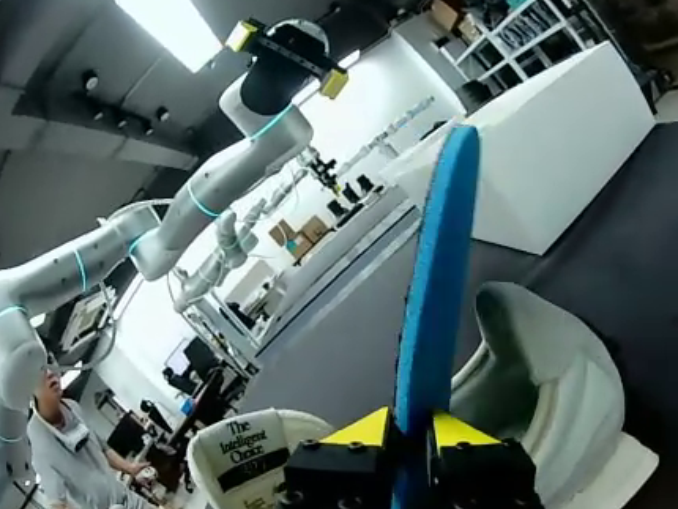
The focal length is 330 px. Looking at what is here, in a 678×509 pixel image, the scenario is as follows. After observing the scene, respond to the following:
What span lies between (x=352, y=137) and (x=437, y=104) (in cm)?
128.6

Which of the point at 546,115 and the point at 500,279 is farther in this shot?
the point at 500,279

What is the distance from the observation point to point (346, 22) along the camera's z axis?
4088 mm

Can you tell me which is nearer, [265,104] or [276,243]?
[265,104]

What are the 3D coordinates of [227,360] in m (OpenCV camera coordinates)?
(-0.775, 0.678, 2.073)

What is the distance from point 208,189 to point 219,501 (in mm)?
563

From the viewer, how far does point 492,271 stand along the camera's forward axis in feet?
1.198

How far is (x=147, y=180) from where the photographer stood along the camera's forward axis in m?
4.450

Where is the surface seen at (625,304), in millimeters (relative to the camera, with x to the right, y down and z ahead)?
(202, 32, 170)

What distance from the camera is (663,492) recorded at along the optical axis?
0.063 meters

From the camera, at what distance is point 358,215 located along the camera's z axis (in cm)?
251.4

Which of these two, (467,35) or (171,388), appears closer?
(467,35)

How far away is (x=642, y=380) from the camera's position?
12.0cm

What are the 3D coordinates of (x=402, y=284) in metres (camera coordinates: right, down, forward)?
(0.112, 0.052, 0.572)

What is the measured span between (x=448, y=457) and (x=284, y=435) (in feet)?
0.258

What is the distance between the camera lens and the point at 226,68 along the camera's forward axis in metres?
3.724

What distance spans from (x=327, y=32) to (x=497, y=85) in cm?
259.6

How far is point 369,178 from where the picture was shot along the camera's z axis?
402.4cm

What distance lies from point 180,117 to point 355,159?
8.254 ft

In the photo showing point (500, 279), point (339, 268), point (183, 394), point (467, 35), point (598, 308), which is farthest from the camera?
point (183, 394)

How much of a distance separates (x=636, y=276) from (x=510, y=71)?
4646 mm

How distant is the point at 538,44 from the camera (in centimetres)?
279.3

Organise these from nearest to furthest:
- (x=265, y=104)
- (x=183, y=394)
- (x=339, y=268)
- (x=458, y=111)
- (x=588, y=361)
(x=588, y=361)
(x=265, y=104)
(x=339, y=268)
(x=458, y=111)
(x=183, y=394)
